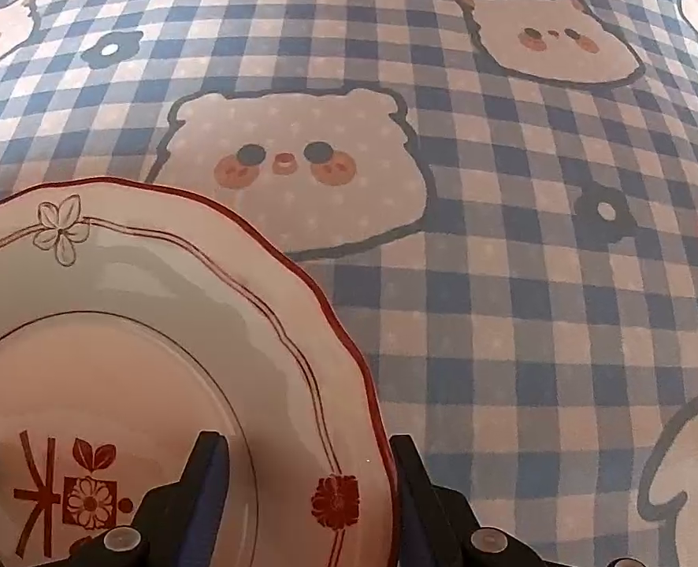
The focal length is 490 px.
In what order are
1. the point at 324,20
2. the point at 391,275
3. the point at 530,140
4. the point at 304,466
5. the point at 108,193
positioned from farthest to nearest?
the point at 324,20
the point at 530,140
the point at 391,275
the point at 108,193
the point at 304,466

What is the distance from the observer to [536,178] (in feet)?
0.582

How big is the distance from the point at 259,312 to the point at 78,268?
5.8cm

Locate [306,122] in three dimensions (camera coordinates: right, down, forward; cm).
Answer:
(-1.5, -6.2, 18.0)

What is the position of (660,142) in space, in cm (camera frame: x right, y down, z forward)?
(15.3, -7.2, 19.5)

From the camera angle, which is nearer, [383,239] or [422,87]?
[383,239]

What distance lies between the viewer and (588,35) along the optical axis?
0.223 m

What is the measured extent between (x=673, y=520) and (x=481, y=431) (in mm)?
85

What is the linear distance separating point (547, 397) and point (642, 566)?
0.270 feet

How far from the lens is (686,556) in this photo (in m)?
0.122

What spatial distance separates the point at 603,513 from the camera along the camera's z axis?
0.129 m

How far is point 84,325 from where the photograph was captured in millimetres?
128

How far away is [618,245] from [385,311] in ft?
0.325

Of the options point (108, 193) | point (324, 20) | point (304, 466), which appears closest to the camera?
point (304, 466)

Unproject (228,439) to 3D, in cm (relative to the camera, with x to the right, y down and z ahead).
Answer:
(-3.1, 4.0, 11.8)

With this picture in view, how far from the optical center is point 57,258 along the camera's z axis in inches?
4.88

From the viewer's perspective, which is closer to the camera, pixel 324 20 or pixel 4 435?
pixel 4 435

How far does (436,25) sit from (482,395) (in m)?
0.174

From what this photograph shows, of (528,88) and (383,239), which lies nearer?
(383,239)

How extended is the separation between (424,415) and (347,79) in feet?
0.448

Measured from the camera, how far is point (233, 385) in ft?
0.391

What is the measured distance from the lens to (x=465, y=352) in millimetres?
147

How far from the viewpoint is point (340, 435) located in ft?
0.333
